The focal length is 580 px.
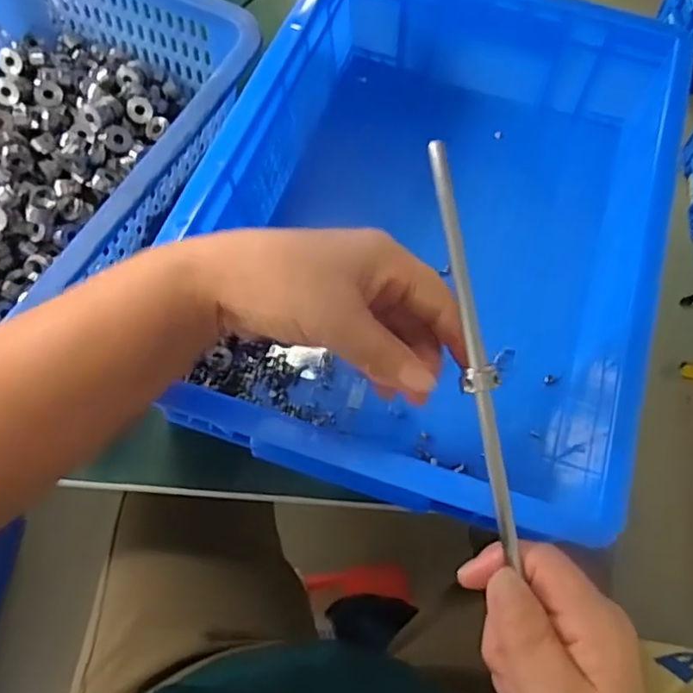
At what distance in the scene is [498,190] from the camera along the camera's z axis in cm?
48.0

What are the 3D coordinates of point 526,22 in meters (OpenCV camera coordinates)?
(0.153, -0.275, 0.463)

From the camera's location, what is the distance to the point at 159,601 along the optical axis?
1.753 ft

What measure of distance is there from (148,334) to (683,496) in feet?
4.056

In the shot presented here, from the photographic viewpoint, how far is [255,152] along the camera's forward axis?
1.381 ft

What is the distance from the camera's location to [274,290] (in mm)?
258

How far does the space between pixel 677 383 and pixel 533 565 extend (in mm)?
1150

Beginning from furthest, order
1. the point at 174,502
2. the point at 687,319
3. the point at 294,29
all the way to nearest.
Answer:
the point at 687,319 → the point at 174,502 → the point at 294,29

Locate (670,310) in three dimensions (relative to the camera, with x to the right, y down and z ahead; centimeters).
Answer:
(78.2, -8.7, 132.1)

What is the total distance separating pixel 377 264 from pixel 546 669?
0.619 ft

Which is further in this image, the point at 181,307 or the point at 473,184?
the point at 473,184

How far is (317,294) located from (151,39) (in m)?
0.362

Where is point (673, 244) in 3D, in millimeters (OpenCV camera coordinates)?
(783, -245, 1299)

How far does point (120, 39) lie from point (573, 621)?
536 millimetres

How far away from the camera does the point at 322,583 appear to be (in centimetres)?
96.0

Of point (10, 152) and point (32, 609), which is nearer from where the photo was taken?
point (10, 152)

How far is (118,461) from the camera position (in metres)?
0.424

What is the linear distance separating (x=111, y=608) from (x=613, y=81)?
0.646 metres

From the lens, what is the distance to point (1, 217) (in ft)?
1.431

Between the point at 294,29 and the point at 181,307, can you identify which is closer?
the point at 181,307

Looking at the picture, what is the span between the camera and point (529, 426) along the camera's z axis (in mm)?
408

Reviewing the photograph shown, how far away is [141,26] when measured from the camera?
1.584 ft

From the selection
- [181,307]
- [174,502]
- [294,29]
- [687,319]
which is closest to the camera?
[181,307]
